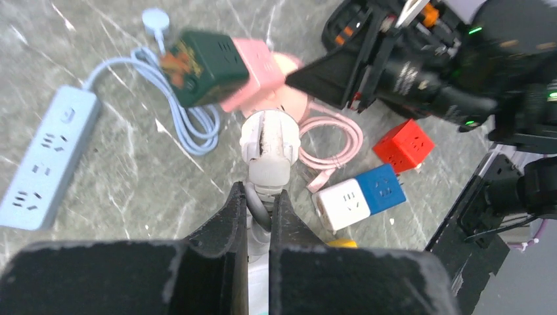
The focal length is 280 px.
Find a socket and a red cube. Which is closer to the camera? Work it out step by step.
Socket: at (35, 191), depth ≈ 31.2 cm
Red cube: at (402, 149), depth ≈ 43.7 cm
Comparison: 31.2 < 43.7
Closer: socket
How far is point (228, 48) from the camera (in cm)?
27.5
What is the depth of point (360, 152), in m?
0.48
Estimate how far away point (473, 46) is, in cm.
21.4
